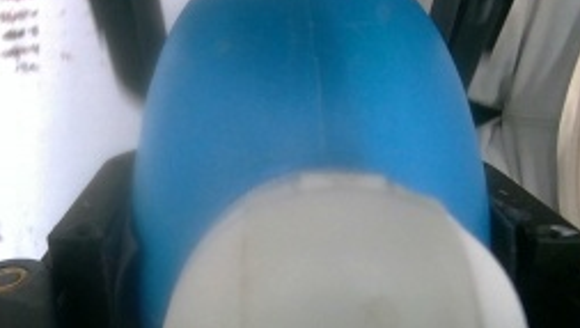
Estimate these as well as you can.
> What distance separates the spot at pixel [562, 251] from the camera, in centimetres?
7.5 centimetres
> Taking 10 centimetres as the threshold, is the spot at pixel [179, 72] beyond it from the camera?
no
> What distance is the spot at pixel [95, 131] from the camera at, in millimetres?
315 millimetres
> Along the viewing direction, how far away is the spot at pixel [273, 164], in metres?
0.068 metres
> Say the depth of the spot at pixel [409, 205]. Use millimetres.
62 millimetres
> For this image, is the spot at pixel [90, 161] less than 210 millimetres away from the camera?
no
